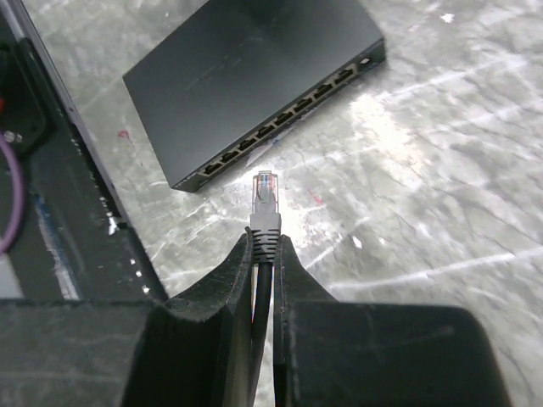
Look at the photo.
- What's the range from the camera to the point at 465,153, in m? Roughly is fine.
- 0.18 metres.
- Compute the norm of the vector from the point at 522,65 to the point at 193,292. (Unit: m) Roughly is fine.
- 0.20 metres.
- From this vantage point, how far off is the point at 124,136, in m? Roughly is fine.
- 0.27 metres.
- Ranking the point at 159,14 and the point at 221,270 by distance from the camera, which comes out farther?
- The point at 159,14.
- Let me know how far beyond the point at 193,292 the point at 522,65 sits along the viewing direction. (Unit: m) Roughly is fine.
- 0.10 metres.
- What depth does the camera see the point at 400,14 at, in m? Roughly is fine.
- 0.20 metres.
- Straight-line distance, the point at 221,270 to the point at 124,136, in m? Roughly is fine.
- 0.22 metres.
